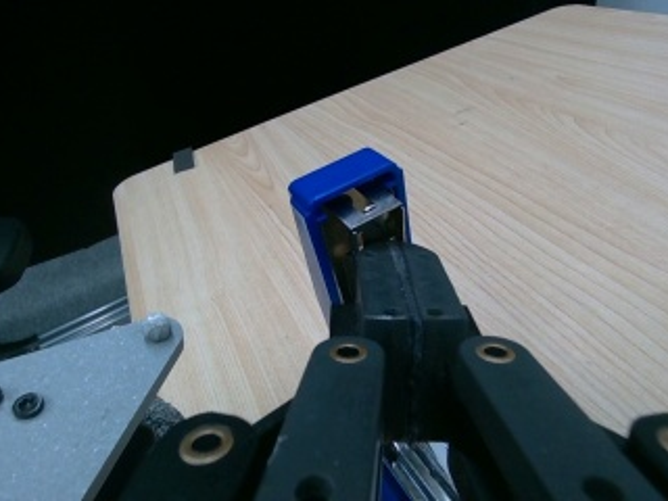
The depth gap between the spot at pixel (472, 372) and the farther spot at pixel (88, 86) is 99.5 cm.
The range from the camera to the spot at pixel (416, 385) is 8.1 cm.
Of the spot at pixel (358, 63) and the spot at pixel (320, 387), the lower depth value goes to the spot at pixel (320, 387).
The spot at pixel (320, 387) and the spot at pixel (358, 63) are 117.7 cm apart.
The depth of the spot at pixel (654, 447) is 5.2 cm.
